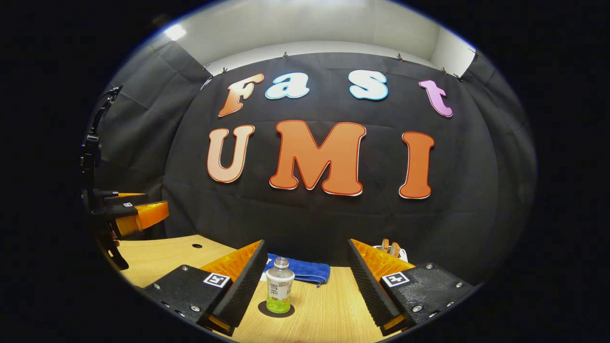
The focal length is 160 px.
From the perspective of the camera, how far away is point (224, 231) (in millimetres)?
569

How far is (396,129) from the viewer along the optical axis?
18.50 inches

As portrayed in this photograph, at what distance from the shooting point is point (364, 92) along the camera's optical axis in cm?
52.2

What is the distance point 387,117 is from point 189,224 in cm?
105.2

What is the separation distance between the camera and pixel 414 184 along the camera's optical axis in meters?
0.430

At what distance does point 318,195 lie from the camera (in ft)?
1.650

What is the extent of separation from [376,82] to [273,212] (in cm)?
74.6

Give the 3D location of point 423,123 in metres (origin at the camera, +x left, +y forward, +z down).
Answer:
(-0.462, 0.445, -0.216)

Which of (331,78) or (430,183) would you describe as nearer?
(430,183)

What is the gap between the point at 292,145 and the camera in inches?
21.31

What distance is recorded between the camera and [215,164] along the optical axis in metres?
0.608

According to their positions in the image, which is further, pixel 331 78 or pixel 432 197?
pixel 331 78

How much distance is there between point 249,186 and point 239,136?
0.821 ft

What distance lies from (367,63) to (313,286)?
1081mm

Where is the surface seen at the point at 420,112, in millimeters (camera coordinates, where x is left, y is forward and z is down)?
(-469, 454, -275)

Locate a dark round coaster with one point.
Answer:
(265,310)

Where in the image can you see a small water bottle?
(279, 291)

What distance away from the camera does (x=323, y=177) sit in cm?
50.4
